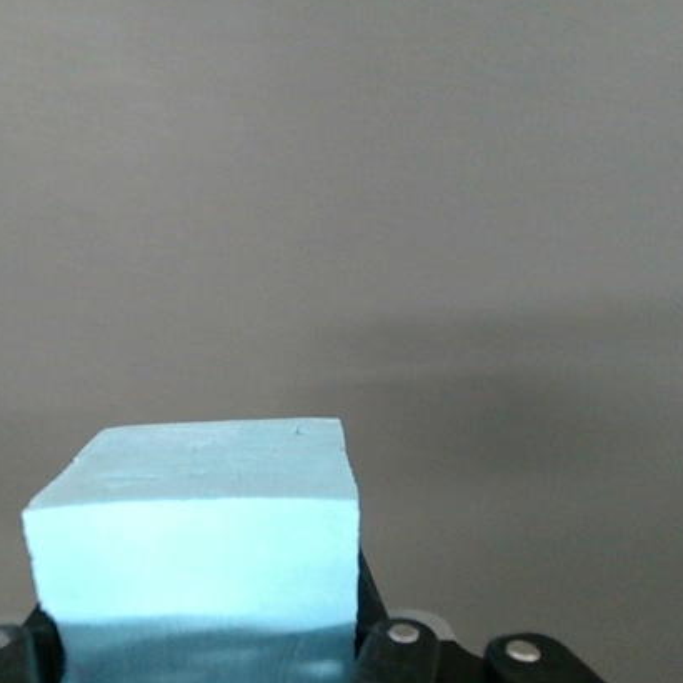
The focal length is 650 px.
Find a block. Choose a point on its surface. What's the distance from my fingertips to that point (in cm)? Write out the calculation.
Where the fingertips would meet: at (221, 604), depth ≈ 16.4 cm
Block: at (195, 545), depth ≈ 11.5 cm
Forward = object depth − fingertip depth = 11.5 − 16.4 = -4.9 cm
Right of the fingertips ≈ -0.1 cm
Down from the fingertips ≈ -2.9 cm
Distance = √(forward² + right² + down²) = √((-4.9)² + (-0.1)² + (-2.9)²) = 5.7 cm
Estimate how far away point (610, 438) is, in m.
0.42
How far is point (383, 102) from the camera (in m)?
0.38
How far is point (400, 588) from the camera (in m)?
0.46
